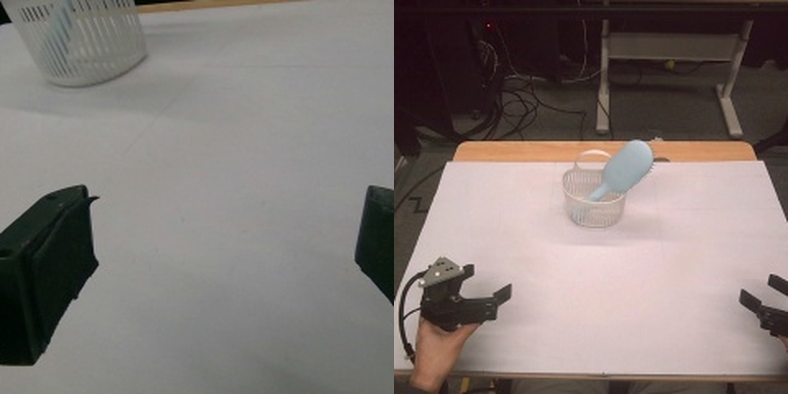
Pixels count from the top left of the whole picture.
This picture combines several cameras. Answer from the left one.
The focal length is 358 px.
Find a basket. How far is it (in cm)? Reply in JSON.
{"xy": [82, 41], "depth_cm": 32.4}
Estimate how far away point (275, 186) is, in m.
0.201
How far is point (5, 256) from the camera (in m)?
0.068
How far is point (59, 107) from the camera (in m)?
0.340
